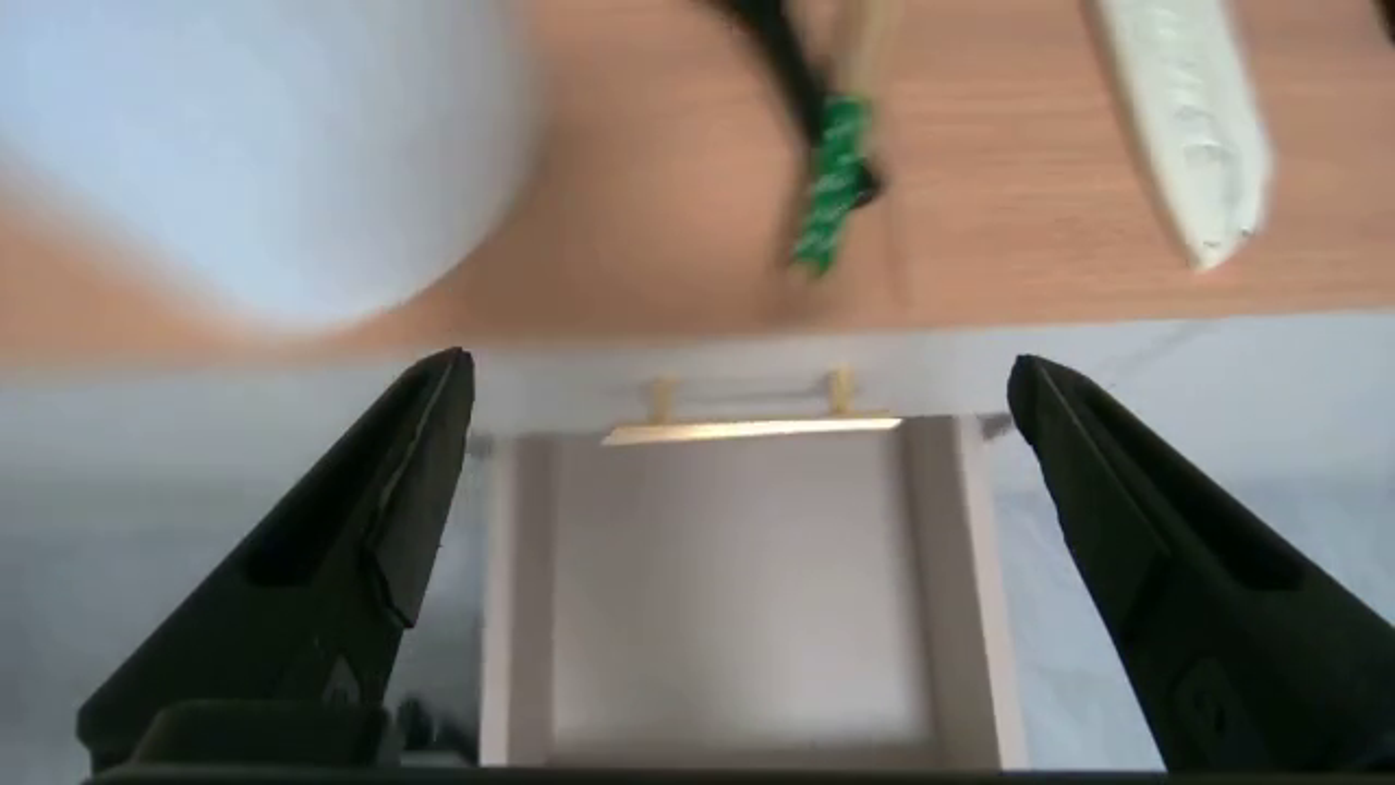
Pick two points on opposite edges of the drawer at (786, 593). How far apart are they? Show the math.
True size ≈ 35.6 cm
Edge pixels: (487, 593), (1001, 593)
Size in pixels = 1001 - 487 = 514 px
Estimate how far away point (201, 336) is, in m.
0.261
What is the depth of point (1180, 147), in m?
0.263
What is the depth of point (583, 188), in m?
0.273
